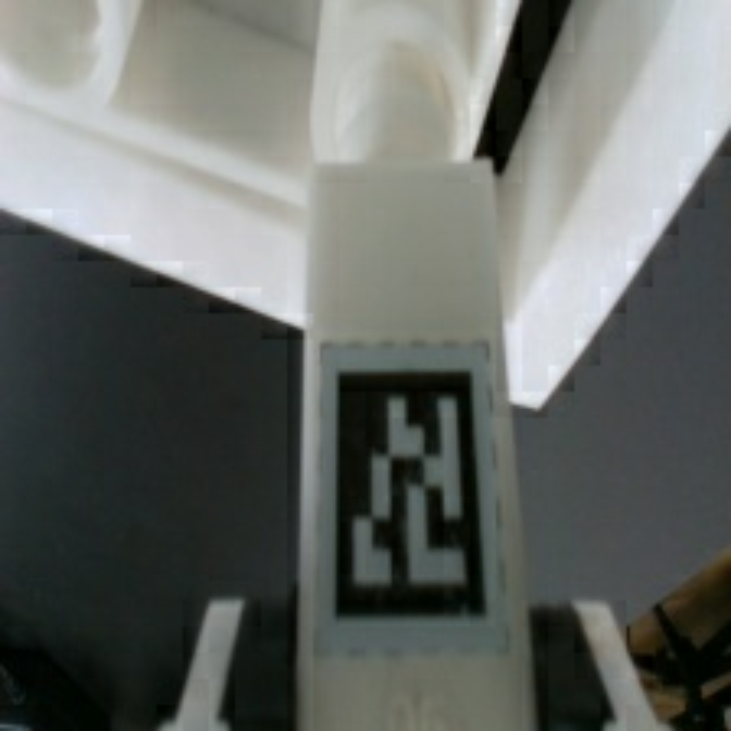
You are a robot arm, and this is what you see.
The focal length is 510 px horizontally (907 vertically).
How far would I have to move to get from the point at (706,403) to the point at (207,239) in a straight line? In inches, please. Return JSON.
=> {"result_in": 7.0}
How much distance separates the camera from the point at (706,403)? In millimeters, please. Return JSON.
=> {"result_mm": 189}
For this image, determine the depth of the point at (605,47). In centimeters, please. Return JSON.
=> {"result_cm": 10.5}
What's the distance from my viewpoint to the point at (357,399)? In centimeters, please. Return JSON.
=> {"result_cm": 7.1}
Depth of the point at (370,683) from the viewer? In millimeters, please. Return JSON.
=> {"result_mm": 64}
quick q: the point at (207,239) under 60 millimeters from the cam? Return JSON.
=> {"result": false}
